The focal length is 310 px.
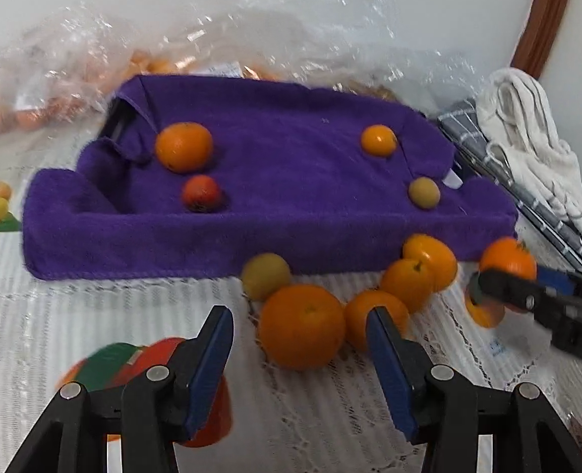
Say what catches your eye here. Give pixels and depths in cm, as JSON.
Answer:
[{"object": "red fruit", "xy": [200, 191], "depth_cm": 17.3}, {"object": "purple towel", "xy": [283, 187], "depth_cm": 22.0}, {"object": "white cloth", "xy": [535, 137], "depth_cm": 30.0}, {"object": "greenish fruit", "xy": [423, 191], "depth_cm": 23.2}]

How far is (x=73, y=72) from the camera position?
8.13 inches

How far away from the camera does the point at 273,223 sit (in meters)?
0.149

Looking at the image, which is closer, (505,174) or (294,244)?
(294,244)

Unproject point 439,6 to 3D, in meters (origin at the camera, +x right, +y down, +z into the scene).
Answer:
(0.246, -0.386, 0.368)

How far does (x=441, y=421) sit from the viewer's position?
2.11 inches

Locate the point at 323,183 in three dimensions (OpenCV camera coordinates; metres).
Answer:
(0.025, -0.040, 0.235)

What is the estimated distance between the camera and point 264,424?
0.376 feet

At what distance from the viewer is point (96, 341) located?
0.390 ft

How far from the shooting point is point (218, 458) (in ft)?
0.325

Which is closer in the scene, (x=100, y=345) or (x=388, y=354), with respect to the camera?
(x=388, y=354)

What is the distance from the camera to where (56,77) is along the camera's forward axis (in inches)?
7.81

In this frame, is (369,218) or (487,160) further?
(487,160)

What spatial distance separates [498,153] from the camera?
324mm

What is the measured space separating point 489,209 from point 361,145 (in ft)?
0.445

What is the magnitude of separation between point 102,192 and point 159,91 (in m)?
0.153

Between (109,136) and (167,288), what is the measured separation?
0.401 ft

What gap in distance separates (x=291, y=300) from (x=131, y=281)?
0.279ft
